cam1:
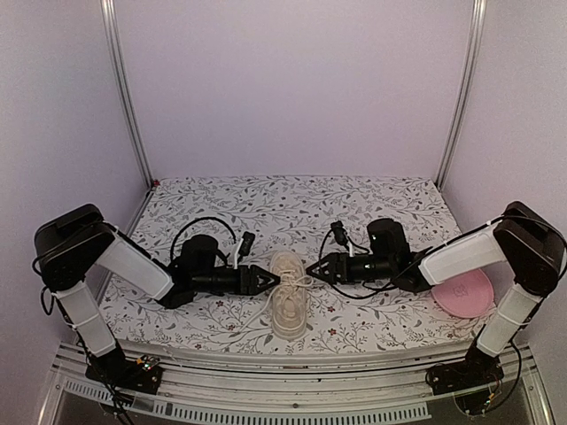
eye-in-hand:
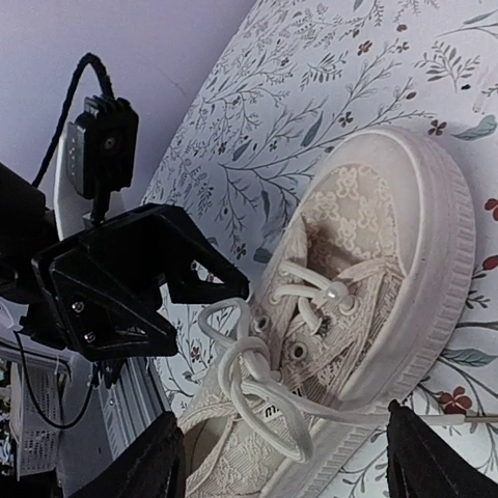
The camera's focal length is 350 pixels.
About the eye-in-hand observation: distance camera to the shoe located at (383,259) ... 13.7 cm
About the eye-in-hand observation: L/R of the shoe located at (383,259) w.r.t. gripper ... right
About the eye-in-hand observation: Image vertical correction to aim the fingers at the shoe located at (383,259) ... up
